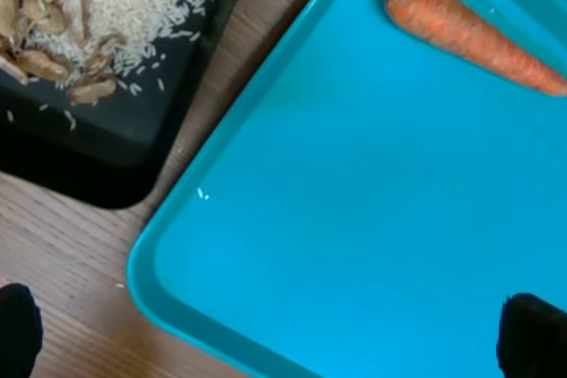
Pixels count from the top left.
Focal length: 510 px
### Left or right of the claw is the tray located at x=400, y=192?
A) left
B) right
B

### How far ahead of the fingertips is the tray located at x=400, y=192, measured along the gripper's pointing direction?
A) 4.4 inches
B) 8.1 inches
B

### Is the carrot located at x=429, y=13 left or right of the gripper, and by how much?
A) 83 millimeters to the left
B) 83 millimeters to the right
B

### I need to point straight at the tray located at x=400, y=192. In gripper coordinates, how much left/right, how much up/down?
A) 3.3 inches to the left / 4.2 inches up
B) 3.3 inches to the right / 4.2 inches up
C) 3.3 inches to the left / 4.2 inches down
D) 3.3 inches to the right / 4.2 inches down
D

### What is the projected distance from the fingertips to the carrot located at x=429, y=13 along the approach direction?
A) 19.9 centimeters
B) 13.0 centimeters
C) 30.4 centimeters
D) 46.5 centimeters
A

